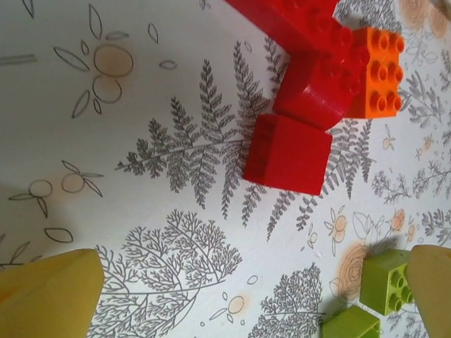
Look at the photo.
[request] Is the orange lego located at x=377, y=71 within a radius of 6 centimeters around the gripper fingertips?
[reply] No
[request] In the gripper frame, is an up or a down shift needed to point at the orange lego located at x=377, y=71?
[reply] Up
